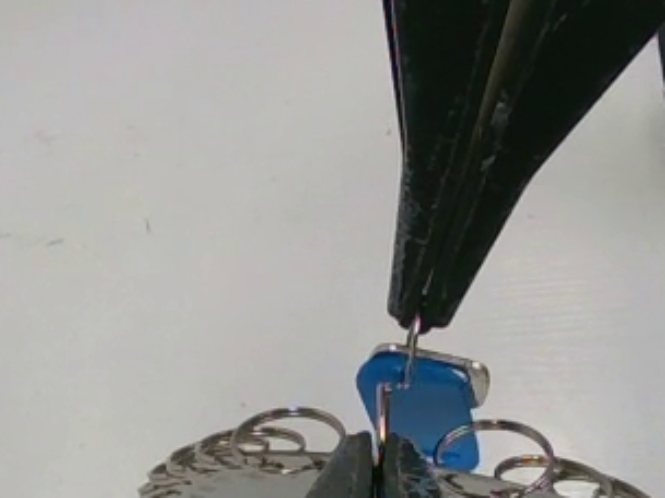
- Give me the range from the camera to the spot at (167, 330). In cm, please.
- 54.3 cm
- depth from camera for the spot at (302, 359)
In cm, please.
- 50.7 cm
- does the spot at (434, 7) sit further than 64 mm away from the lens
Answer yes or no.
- Yes
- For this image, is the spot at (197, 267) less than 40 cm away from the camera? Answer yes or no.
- No
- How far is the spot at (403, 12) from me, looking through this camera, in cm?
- 11.6 cm
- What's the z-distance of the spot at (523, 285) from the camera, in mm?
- 500 mm
